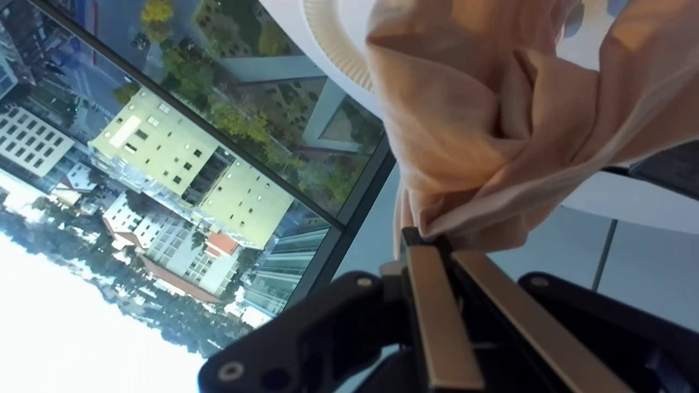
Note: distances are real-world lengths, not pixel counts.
The distance separating the point at (557, 373) and the point at (529, 317) is roughly 1.9cm.
From the camera, the point at (416, 286) is more distant than the point at (449, 331) by 2.3cm.
Of the point at (557, 373) and the point at (534, 304), the camera is farther from the point at (534, 304).
From the viewpoint of this photo, the point at (312, 47) is 54.5cm away.
Looking through the camera, the point at (427, 322) is about 9.1cm away.
